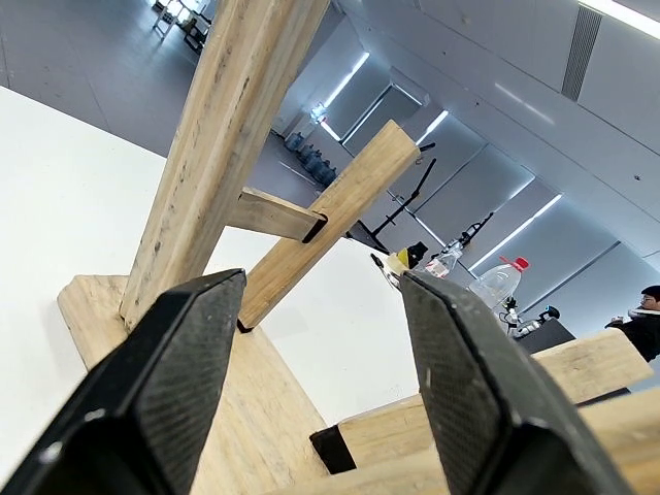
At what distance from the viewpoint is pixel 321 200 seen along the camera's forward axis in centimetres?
26.2

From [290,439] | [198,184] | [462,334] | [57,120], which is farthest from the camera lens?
[57,120]

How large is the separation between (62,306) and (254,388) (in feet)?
0.450

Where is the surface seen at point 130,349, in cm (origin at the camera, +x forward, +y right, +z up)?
(5.7, -3.7, -1.6)

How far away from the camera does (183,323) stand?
0.064m

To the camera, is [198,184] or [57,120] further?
[57,120]

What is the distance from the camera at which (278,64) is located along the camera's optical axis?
0.468 feet

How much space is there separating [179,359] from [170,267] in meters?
0.131

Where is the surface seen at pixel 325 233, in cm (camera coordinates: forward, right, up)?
(26.0, -0.5, 2.6)

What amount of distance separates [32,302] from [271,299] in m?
0.156

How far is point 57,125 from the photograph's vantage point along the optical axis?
32.4cm

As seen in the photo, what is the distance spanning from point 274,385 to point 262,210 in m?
0.148

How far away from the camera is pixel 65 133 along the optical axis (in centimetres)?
32.6

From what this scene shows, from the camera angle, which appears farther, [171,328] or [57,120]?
[57,120]

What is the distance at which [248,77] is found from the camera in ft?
0.460

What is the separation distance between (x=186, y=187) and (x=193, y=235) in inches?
1.01

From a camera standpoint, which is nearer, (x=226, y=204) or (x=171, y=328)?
(x=171, y=328)

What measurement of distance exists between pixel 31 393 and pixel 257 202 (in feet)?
0.507

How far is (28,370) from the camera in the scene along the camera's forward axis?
6.47 inches

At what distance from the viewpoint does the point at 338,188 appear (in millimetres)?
255

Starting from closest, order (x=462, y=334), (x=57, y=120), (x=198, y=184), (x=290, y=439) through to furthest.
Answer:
(x=462, y=334) < (x=198, y=184) < (x=290, y=439) < (x=57, y=120)

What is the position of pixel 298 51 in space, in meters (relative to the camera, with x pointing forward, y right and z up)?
(0.145, -0.015, 0.099)

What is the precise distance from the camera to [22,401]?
0.504 feet
